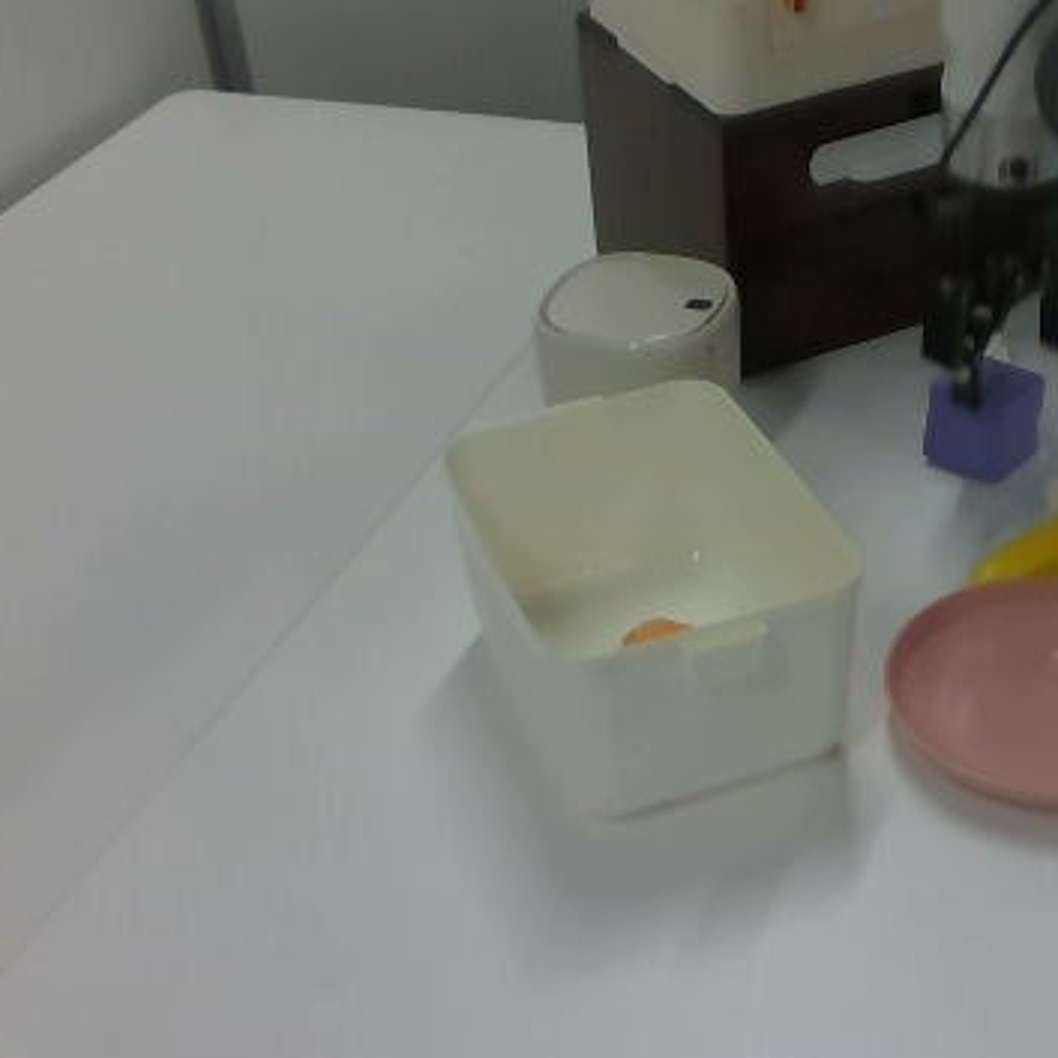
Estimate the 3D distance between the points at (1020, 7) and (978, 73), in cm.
5.1
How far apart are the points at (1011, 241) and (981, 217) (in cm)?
2.4
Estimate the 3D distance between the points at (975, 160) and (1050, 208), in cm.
6.1
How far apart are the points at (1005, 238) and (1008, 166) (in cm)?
5.5
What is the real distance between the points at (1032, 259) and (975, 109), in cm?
13.5
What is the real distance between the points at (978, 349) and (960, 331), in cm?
2.9
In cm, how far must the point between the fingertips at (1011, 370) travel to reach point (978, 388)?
5.1
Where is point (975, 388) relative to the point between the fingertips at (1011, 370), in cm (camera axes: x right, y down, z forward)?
-3.2, 1.6, -3.9
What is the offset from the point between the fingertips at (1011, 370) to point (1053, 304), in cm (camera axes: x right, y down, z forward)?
2.9, -4.5, 0.0
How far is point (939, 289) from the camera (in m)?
1.17
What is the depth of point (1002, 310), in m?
1.19
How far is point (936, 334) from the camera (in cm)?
119.6
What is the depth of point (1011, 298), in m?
1.19
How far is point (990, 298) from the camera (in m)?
1.19
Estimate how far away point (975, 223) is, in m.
1.16
